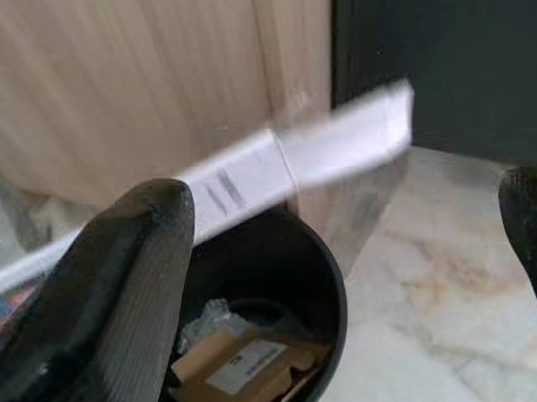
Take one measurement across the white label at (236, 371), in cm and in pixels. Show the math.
True size ≈ 8.9 cm
Edge pixels: (218, 388), (271, 342)
Size in pixels = √((271 - 218)² + (388 - 342)²) = 70 px
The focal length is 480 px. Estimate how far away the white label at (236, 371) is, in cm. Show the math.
Depth = focal length × true size / size in pixels = 480 × 8.9 / 70 = 61.0 cm
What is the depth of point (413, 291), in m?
0.806
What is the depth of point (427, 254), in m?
0.839
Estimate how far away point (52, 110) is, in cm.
59.4
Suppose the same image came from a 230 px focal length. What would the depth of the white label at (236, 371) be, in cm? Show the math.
Depth = focal length × true size / size in pixels = 230 × 8.9 / 70 = 29.2 cm
